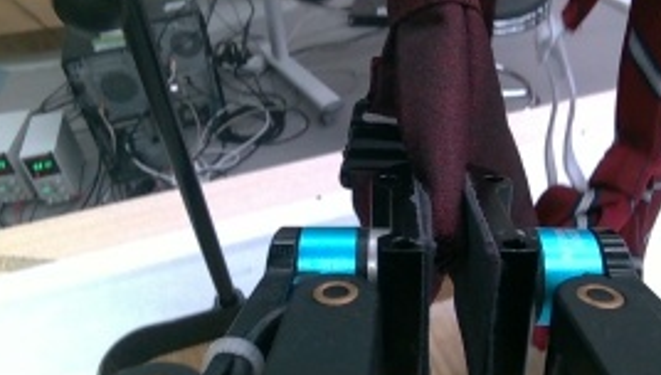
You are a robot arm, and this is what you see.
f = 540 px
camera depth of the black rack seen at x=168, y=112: 18 cm
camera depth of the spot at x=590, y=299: 7 cm
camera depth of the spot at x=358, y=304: 7 cm
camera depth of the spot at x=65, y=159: 145 cm
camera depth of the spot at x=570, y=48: 193 cm
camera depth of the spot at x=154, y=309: 29 cm
